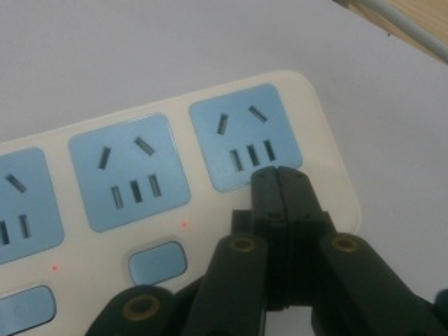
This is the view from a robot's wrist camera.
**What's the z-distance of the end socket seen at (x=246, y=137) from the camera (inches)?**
about 4.5 in

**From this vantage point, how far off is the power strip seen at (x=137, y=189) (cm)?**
about 10.5 cm

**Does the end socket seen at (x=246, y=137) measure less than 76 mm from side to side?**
yes

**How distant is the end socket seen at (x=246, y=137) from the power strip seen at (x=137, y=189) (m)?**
about 0.041 m

